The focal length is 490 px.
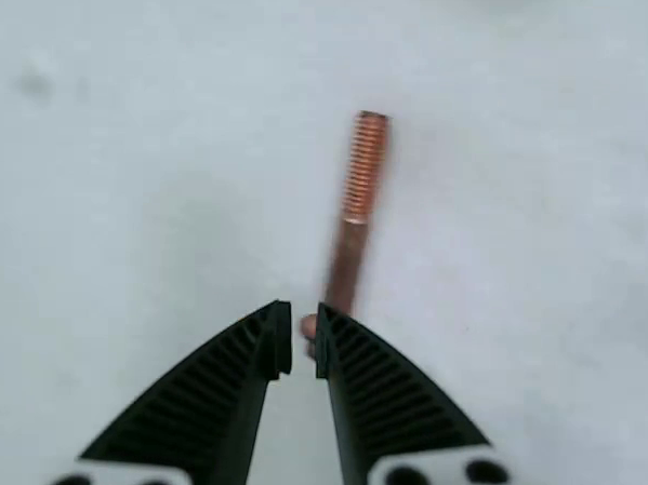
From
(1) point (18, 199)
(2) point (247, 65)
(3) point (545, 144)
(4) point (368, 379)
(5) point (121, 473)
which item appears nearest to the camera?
(5) point (121, 473)

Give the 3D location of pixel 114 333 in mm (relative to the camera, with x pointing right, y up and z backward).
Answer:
(-88, -38, -205)

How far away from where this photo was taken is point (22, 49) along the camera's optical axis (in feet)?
0.587

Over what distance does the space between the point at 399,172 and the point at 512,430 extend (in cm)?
8.6

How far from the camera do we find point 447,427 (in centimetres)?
9.0

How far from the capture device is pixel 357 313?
0.160 meters

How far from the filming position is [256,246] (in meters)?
0.167

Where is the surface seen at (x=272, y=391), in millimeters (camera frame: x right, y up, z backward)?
(-19, -56, -183)

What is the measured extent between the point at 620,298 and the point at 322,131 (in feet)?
0.308

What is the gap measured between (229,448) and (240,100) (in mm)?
106

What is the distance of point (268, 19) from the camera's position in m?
0.144

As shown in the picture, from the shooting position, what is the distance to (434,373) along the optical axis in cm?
15.6

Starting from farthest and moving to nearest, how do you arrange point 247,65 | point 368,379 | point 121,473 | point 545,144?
point 247,65 → point 545,144 → point 368,379 → point 121,473

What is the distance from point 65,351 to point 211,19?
0.160 meters

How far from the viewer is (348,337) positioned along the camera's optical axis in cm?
12.0

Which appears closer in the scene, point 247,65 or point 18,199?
point 247,65

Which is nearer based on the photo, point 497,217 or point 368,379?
point 368,379

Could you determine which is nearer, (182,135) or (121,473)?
(121,473)

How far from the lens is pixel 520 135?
129mm

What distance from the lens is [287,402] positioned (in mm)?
181

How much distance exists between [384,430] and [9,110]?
189 millimetres

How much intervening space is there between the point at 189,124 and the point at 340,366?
10.0cm

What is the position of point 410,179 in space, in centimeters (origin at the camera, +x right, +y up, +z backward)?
(2.5, 1.8, -14.2)
